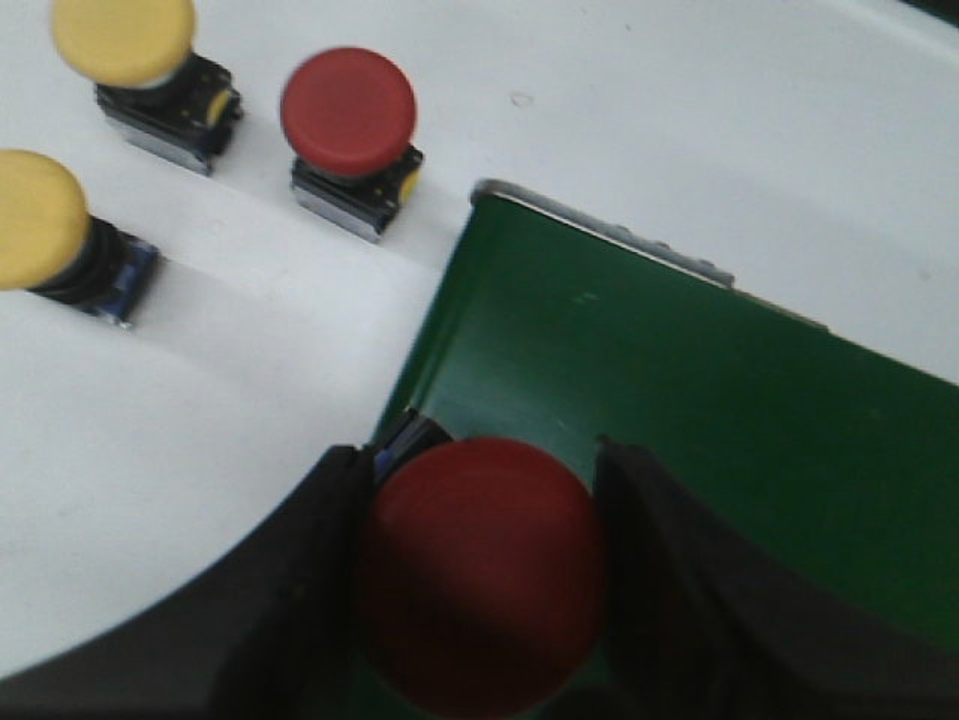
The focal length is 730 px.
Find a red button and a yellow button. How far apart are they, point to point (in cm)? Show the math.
Red button: pixel (348, 108), depth ≈ 20.6 cm
Yellow button: pixel (125, 44), depth ≈ 20.2 cm
Difference across the image ≈ 6.2 cm
Depth difference = 20.6 - 20.2 = 0.4 cm
Total distance = √(difference across the image² + depth difference²) = √(6.2² + 0.4²) = 6.2 cm
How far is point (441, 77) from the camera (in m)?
0.29
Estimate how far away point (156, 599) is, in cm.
24.7
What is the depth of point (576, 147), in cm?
29.4
